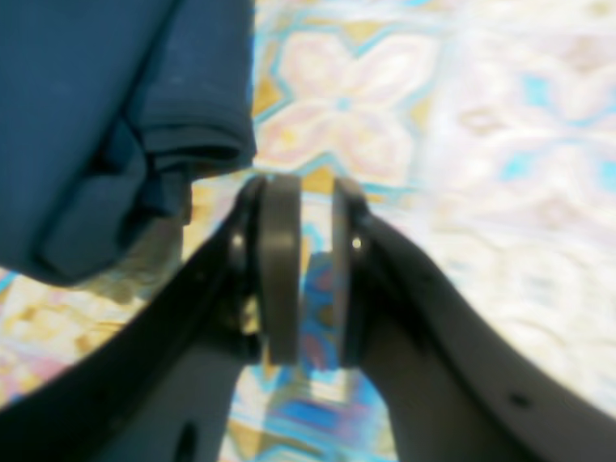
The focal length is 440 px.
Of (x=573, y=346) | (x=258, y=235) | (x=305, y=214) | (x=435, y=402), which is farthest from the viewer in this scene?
(x=305, y=214)

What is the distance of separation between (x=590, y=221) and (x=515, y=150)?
38 mm

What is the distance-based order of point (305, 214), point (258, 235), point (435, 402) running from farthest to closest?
point (305, 214) > point (258, 235) > point (435, 402)

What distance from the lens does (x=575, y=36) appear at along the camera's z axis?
0.175 meters

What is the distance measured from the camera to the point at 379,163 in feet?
0.605

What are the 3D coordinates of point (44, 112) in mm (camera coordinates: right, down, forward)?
(-95, -43, 160)

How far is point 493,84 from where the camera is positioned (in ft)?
0.587

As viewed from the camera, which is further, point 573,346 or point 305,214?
point 305,214

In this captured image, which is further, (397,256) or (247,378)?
(247,378)

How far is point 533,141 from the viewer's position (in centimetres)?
17.2

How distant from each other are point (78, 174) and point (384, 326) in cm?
13.0

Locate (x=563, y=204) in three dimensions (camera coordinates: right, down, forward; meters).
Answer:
(0.095, -0.010, 0.165)

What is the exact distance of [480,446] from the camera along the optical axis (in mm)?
56

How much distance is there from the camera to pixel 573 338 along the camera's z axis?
15.7 centimetres

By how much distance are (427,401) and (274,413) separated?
119 millimetres

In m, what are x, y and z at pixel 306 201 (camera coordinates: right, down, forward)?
(-0.001, -0.013, 0.188)

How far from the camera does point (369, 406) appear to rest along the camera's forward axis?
0.168 m

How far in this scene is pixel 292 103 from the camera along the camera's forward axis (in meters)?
0.198

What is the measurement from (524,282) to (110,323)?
0.572 ft

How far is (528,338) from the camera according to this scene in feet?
0.524

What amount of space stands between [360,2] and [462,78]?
0.193ft

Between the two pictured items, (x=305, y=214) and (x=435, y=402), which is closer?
(x=435, y=402)

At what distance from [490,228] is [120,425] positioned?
15.2 centimetres
